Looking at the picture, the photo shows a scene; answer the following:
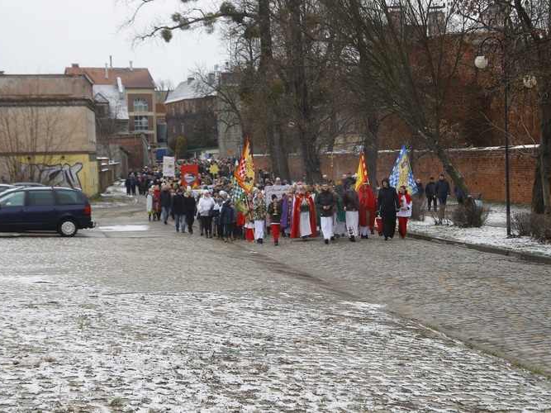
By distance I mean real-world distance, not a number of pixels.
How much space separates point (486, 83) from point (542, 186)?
397 centimetres

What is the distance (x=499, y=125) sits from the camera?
47.0 meters

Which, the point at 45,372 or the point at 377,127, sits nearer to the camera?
the point at 45,372

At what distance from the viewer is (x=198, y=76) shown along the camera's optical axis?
60.1 meters

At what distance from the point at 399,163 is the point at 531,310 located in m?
18.0

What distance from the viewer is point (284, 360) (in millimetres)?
8546

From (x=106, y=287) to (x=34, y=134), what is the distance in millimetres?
38729

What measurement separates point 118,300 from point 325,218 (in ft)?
41.0

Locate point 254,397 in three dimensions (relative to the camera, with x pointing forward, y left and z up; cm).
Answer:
(701, 18, -168)

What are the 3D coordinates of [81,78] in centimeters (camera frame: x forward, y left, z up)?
(5151, 1247, 820)

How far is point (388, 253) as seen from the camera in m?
20.7

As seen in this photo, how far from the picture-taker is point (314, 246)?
927 inches

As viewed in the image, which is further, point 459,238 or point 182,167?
point 182,167

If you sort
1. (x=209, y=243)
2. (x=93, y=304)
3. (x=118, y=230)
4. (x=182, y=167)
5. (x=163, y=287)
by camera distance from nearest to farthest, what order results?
(x=93, y=304) → (x=163, y=287) → (x=209, y=243) → (x=118, y=230) → (x=182, y=167)

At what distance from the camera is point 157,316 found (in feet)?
36.0

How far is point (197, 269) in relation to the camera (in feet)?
56.4

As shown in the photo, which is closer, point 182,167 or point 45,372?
point 45,372

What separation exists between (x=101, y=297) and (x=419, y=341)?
16.9 ft

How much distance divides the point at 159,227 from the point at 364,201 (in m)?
10.8

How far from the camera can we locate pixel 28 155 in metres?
50.3

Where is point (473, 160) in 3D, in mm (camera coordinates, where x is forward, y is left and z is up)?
(43613, -10853, 2510)

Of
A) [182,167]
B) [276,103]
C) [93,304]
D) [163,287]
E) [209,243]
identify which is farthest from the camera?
[182,167]

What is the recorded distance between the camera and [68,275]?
1565 cm
